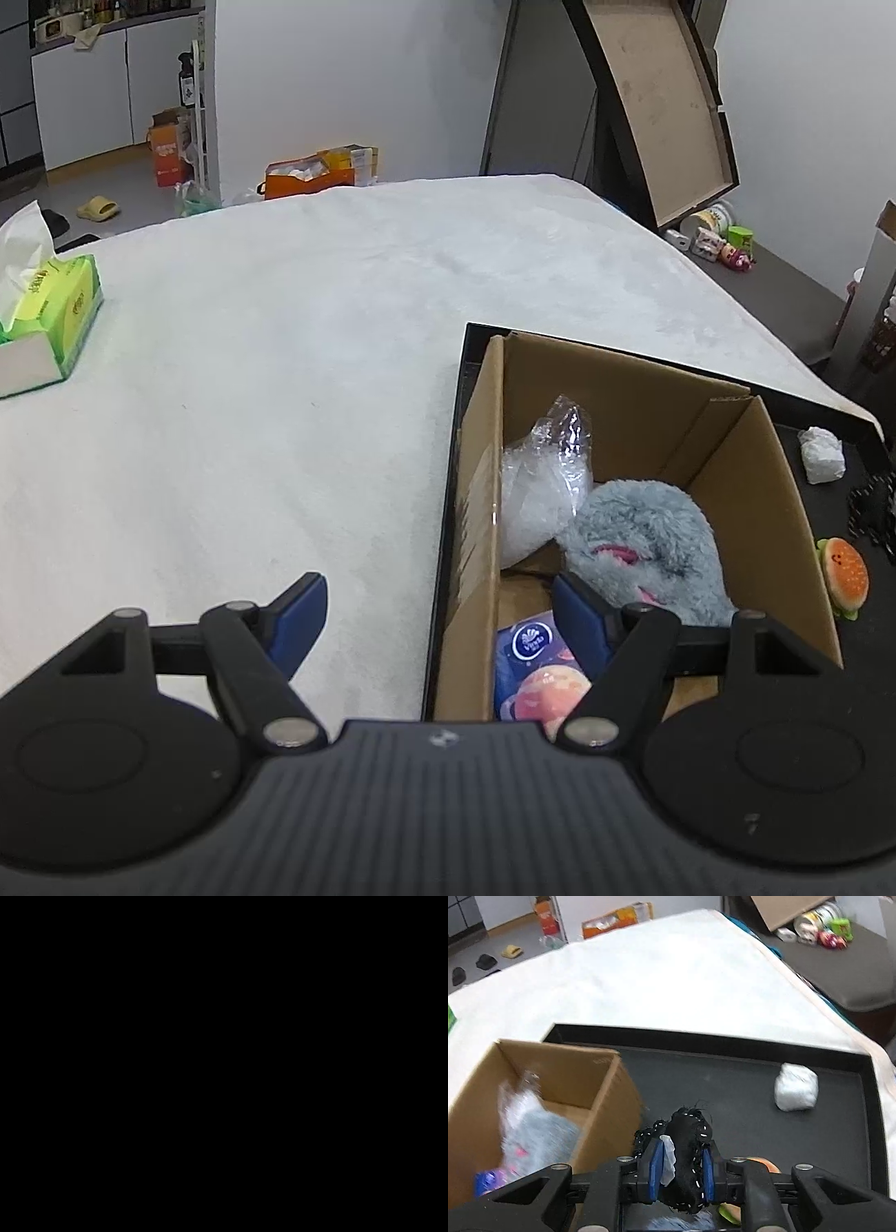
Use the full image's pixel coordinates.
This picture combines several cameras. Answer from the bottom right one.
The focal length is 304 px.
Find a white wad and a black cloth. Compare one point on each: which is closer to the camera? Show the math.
White wad: pixel (796, 1086), depth ≈ 29.9 cm
Black cloth: pixel (687, 1150), depth ≈ 12.9 cm
Depths: 12.9 < 29.9
Closer to the camera: black cloth
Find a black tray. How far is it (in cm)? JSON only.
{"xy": [867, 1130], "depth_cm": 28.4}
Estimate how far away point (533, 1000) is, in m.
0.531
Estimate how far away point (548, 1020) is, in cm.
47.8
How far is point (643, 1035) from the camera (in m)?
0.375
